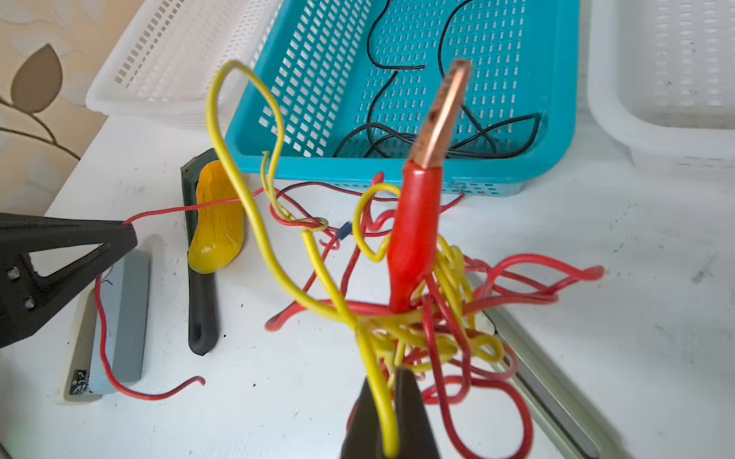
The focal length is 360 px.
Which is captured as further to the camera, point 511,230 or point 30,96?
point 30,96

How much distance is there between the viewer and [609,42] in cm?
18.7

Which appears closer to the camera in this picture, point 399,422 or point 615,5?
point 399,422

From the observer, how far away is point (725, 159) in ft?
0.50

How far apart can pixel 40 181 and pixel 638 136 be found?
2.774ft

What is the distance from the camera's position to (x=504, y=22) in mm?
346

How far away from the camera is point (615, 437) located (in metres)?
0.22

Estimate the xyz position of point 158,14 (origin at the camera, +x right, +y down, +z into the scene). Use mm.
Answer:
(-289, -281, 494)

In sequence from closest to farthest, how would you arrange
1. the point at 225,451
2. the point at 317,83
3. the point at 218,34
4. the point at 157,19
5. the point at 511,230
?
the point at 511,230 < the point at 225,451 < the point at 317,83 < the point at 157,19 < the point at 218,34

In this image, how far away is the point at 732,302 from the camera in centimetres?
21.3

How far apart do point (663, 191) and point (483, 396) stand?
184mm

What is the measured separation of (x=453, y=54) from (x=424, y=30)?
0.182 feet

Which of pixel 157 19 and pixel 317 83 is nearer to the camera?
pixel 317 83

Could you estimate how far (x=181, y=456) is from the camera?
0.35 metres

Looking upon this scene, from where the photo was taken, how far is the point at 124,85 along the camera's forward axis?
47.5cm

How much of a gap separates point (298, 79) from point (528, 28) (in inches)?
9.08

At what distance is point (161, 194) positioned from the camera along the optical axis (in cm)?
49.8

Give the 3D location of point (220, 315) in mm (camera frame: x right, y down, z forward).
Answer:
(-144, 77, 382)

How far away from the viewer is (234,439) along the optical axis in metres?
0.33

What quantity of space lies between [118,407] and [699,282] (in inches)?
19.85

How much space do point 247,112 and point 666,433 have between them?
0.35 m

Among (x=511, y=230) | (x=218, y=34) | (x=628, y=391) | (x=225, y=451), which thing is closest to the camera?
(x=628, y=391)

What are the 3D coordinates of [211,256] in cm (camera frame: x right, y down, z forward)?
(-15.0, 2.2, 37.0)
